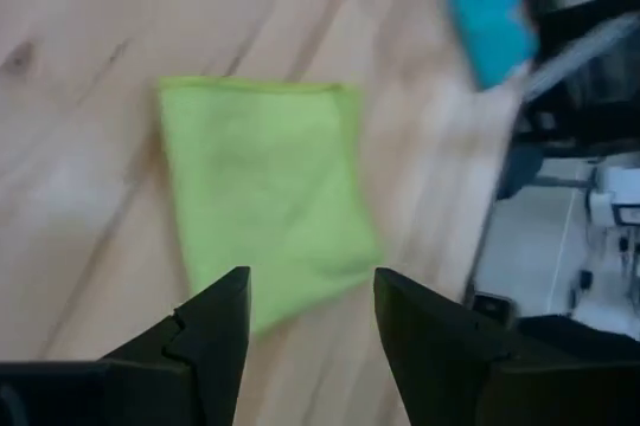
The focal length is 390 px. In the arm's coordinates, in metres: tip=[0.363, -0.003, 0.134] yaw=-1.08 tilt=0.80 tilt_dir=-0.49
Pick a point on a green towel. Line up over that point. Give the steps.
Green towel: at (260, 136)
Where the gripper would land: (147, 264)
Offset right in the image ≈ 0.069 m
Offset up in the image ≈ 0.078 m
Image right, in the arm's axes = (cos(yaw), sin(yaw)) = (cos(-1.08), sin(-1.08)) = (0.471, -0.882)
Image up, in the arm's axes = (-sin(yaw), cos(yaw)) = (0.882, 0.471)
Move = offset right × image right + offset up × image up = 0.069 × (0.471, -0.882) + 0.078 × (0.882, 0.471) = (0.101, -0.024) m
New position = tip + move = (0.363, -0.003) + (0.101, -0.024) = (0.464, -0.027) m
Length of the move = √(0.101² + (-0.024)²) = 0.104 m
Lined up already (within 0.02 m)? 0.104 ≥ 0.02, so no
